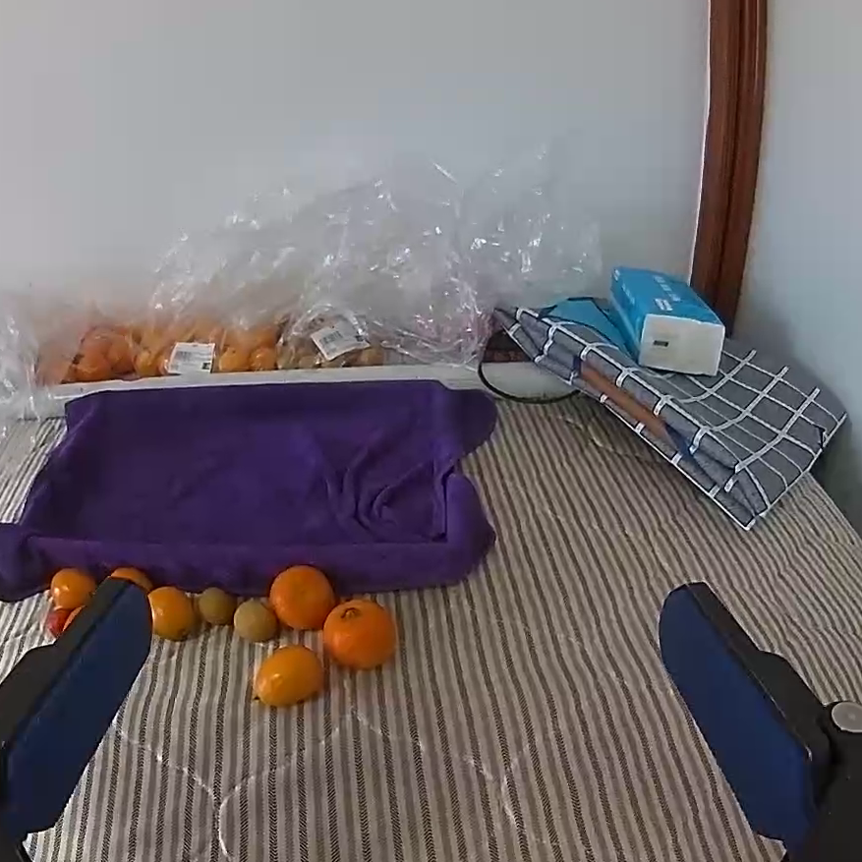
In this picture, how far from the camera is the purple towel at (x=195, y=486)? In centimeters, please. About 47.7 cm from the camera.
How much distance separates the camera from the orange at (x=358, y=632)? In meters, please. About 0.332 m.
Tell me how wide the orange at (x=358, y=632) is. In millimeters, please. About 42 mm across.
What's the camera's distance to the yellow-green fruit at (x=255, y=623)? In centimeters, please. I'd estimate 35.3 cm.
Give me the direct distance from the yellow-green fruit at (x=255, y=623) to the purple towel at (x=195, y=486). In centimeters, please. About 16.4 cm.
